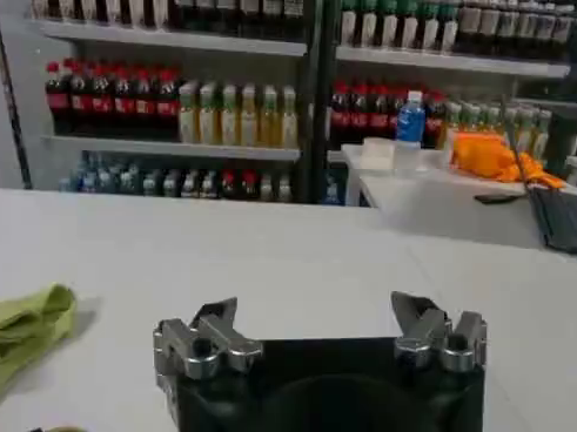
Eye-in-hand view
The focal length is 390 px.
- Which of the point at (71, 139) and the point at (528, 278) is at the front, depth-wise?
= point at (528, 278)
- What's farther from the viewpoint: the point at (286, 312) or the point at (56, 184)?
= point at (56, 184)
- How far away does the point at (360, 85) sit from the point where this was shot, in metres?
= 1.41
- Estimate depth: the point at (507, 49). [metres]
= 1.40
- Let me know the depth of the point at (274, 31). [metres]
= 1.36
